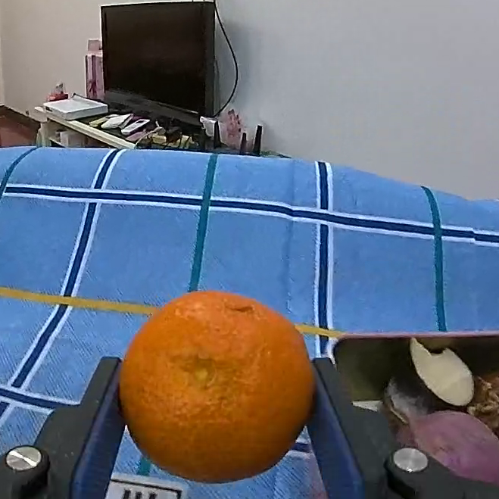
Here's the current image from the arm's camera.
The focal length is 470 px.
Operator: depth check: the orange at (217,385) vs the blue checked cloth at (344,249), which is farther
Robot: The blue checked cloth is further away.
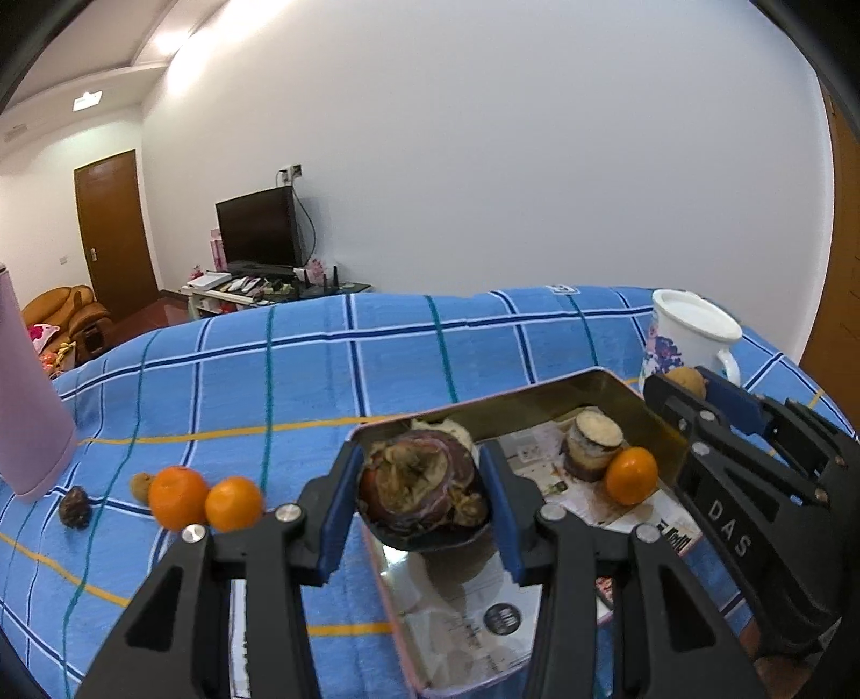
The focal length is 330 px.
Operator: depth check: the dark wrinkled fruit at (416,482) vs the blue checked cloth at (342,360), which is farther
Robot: The blue checked cloth is further away.
